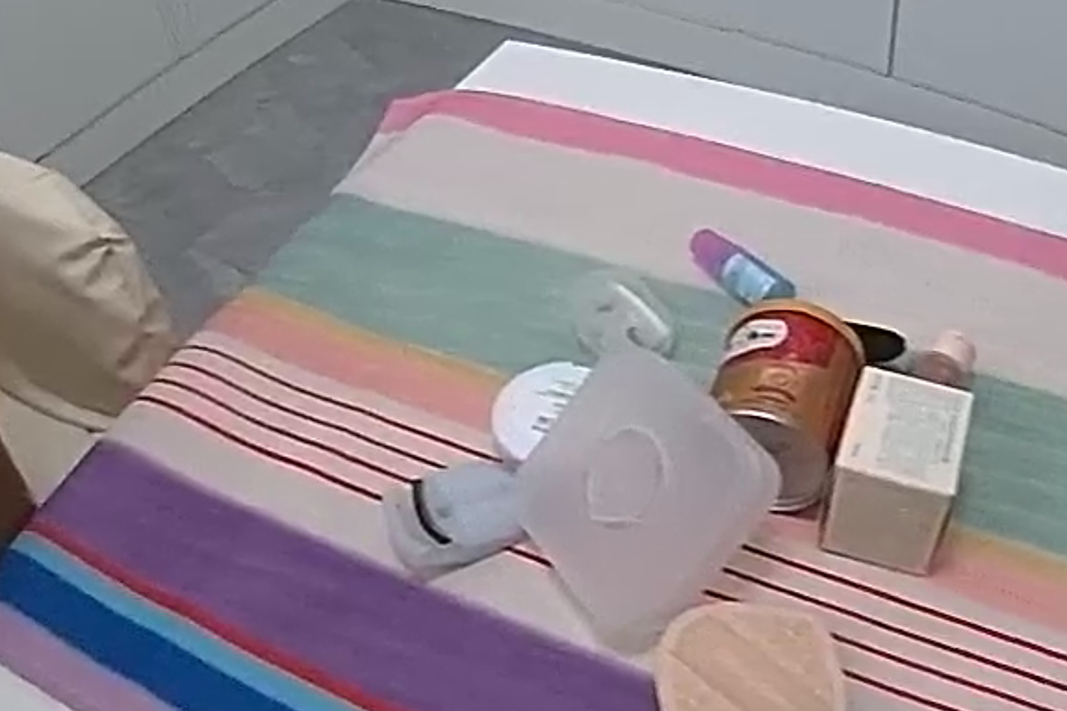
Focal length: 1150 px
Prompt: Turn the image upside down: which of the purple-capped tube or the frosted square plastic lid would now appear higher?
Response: the frosted square plastic lid

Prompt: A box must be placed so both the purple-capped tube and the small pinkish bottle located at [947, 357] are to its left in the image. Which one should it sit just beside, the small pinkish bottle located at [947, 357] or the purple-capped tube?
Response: the small pinkish bottle

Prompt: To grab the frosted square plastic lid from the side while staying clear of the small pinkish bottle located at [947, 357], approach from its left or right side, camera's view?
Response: left

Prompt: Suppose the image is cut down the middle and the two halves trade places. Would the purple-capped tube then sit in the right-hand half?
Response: no

